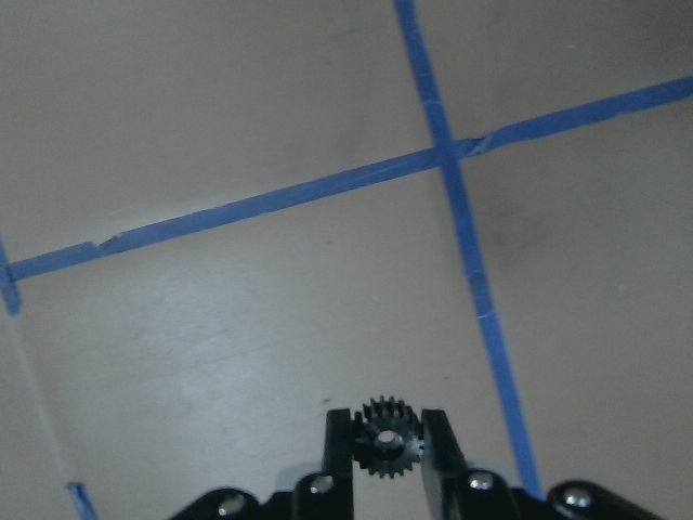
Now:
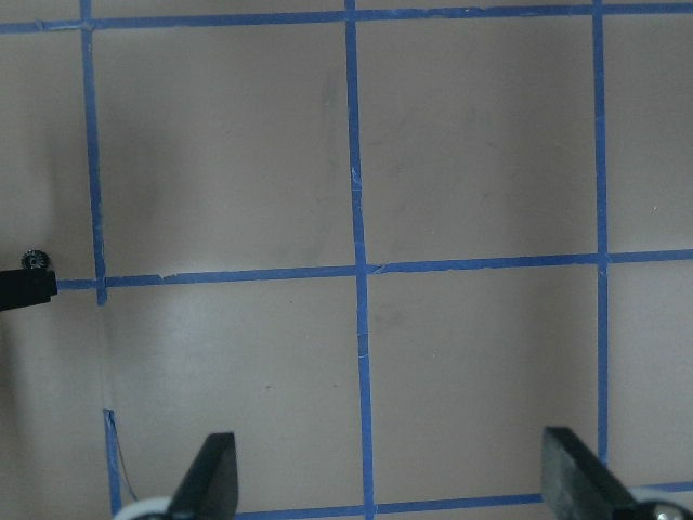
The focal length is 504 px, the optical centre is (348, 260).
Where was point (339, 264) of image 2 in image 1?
[403, 153]
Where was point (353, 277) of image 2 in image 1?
[435, 171]
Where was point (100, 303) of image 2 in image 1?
[13, 312]
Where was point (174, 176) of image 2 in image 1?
[74, 60]
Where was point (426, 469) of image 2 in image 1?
[639, 494]
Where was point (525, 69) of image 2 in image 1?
out of view
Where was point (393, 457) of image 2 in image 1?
hidden
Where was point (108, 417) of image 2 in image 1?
[76, 495]
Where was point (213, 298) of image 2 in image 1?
[194, 264]
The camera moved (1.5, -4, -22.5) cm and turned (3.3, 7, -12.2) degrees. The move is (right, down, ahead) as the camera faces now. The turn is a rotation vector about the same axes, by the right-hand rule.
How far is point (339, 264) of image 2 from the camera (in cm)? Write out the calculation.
In image 1: (403, 153)
Lens distortion: small
Corrected for the turn = (403, 153) rotated by (-3.3, -7, 12.2) degrees = (359, 191)
Disparity in y = 191 − 264 = -73 px
Pixels from centre = 191 − 260 = -69 px
Depth = (focal length × move down − pixels from centre × move ahead) / disparity = (504 × (-4) − (-69) × (-22.5)) / (-73) = (-2016 − 1552.5) / (-73) = -3568.5 / (-73) = 48.9 cm
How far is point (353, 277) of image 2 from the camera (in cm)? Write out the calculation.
In image 1: (435, 171)
Lens distortion: small
Corrected for the turn = (435, 171) rotated by (-3.3, -7, 12.2) degrees = (386, 215)
Disparity in y = 215 − 277 = -62 px
Pixels from centre = 215 − 260 = -45 px
Depth = (focal length × move down − pixels from centre × move ahead) / disparity = (504 × (-4) − (-45) × (-22.5)) / (-62) = (-2016 − 1012.5) / (-62) = -3028.5 / (-62) = 48.8 cm
